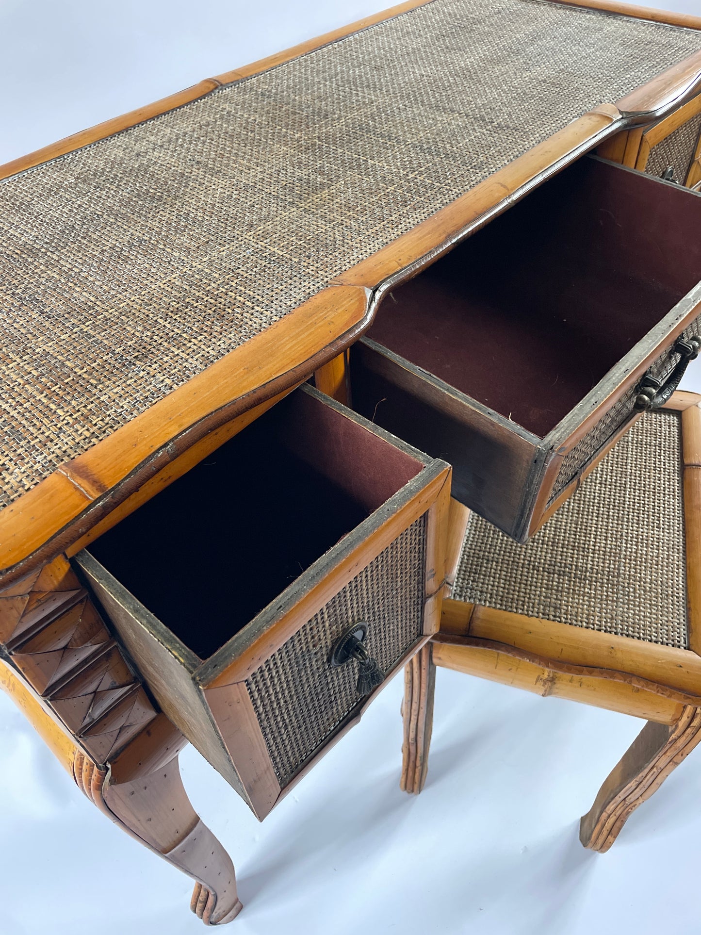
From the look of it, the drawer front panel at [307, 669] is seven hundred sixty-eight millimetres from the camera.
Seen from the camera, the woven stool seat at [599, 548] lies at a depth of one thousand one hundred eleven millimetres.
The segment joining the drawer front panel at [307, 669] and the woven stool seat at [599, 548] has a length of four hundred fifty-three millimetres.
